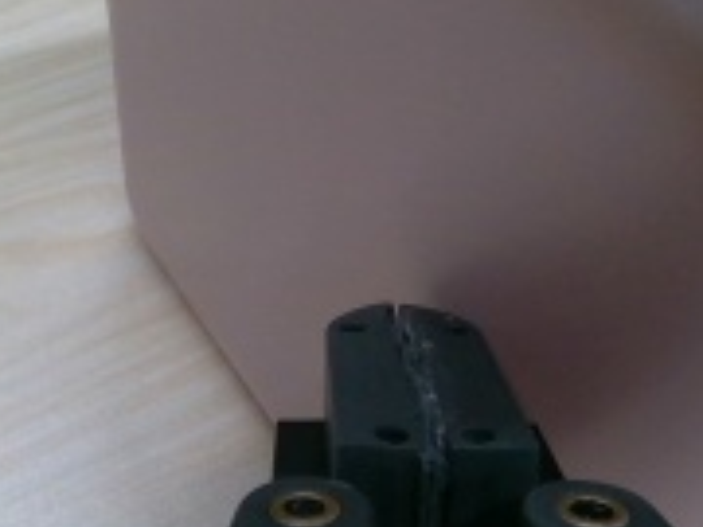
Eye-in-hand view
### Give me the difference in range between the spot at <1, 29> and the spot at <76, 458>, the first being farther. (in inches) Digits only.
3.6

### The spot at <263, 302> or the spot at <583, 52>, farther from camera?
spot at <263, 302>

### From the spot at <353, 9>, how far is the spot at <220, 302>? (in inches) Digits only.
3.7

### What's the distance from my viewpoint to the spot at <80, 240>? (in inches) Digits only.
8.0

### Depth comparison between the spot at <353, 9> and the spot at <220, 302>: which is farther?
spot at <220, 302>

